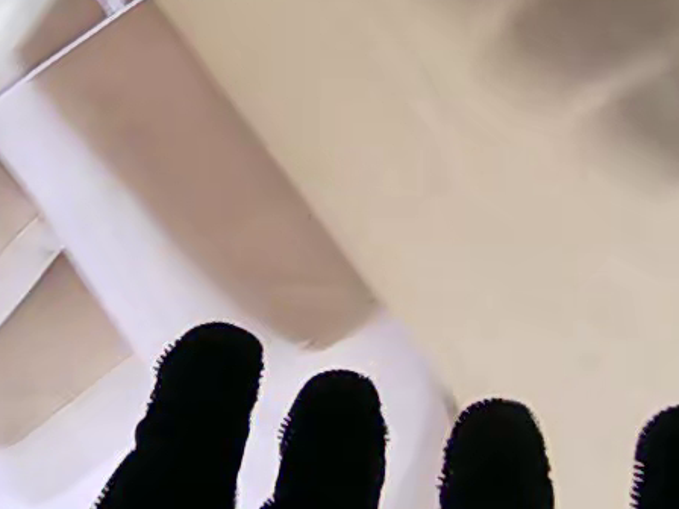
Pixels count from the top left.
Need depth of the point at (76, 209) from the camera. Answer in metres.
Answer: 0.580 metres
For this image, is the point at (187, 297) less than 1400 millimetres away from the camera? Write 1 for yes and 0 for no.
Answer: 1
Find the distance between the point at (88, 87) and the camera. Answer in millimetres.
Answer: 591 millimetres
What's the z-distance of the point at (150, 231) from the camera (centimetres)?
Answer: 59.3 centimetres
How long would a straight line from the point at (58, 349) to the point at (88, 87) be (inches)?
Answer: 7.8 inches
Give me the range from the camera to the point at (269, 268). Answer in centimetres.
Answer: 61.2 centimetres
